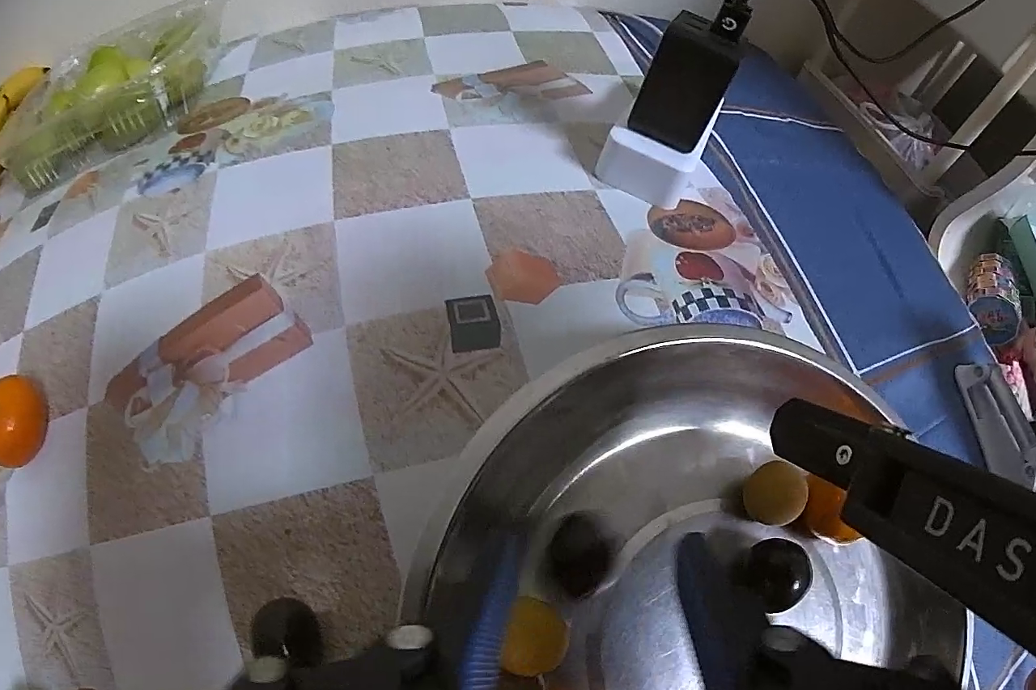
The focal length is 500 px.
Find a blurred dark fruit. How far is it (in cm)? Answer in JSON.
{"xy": [580, 556], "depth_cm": 16.6}
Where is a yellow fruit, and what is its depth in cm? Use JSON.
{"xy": [534, 635], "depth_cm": 13.8}
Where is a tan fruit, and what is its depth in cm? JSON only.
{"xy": [777, 492], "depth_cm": 17.9}
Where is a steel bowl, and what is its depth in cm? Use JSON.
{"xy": [647, 378], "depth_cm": 17.9}
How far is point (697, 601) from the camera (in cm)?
9.3
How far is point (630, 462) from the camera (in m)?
0.185
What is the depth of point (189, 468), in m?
0.141
